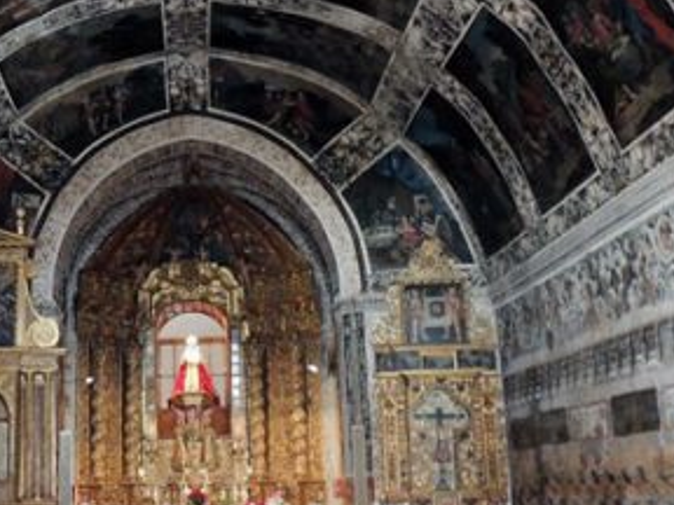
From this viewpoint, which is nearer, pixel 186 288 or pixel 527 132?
pixel 527 132

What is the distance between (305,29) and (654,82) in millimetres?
5875

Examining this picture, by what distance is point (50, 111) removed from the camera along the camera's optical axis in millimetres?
18705

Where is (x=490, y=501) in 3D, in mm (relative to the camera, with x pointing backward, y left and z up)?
(-19485, -2308, -3823)

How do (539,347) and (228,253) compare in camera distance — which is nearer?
(539,347)

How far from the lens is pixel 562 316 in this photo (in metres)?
17.2

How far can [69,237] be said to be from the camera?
2017 cm

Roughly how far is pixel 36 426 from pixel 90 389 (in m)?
5.60

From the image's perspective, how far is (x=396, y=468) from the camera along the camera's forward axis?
769 inches

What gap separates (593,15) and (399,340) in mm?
8222

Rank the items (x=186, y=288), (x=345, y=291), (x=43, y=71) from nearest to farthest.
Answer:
(x=43, y=71)
(x=345, y=291)
(x=186, y=288)

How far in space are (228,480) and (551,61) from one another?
40.8 feet

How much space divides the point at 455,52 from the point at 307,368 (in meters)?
10.2

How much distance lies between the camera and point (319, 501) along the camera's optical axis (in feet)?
77.9

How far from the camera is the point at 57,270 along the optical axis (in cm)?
1985

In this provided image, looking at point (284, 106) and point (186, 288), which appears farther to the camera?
point (186, 288)

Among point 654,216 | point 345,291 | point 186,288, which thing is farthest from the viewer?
point 186,288

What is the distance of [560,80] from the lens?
14445 millimetres

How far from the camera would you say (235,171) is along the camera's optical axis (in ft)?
72.4

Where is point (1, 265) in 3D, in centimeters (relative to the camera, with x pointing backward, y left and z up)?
(-1872, 528, -22)

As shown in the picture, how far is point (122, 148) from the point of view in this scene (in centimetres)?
2041

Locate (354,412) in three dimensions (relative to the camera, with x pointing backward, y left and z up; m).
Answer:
(-20.69, -0.26, -2.67)

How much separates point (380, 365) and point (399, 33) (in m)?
5.99
